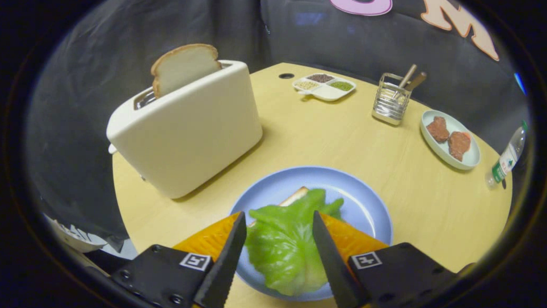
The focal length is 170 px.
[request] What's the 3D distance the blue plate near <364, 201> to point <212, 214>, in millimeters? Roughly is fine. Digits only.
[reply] 220
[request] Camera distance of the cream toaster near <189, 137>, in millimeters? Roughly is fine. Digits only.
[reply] 199
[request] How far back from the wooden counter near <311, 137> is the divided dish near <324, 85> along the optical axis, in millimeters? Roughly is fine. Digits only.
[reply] 103
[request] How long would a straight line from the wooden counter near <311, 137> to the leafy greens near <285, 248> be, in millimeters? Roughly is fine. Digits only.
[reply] 242
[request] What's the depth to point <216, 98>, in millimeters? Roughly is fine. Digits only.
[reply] 193
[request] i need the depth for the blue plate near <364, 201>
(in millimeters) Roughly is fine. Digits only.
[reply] 202
